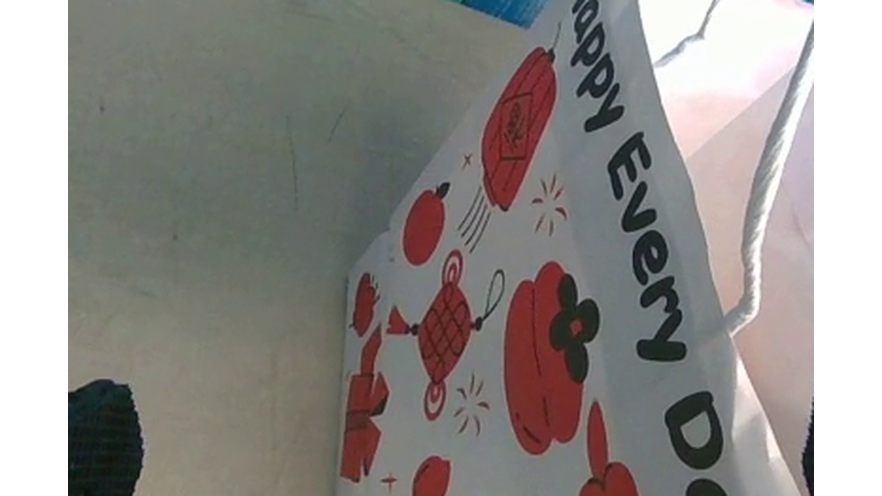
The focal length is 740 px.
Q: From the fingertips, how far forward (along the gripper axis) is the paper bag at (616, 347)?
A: 7.7 cm
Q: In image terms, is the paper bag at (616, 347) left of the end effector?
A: no
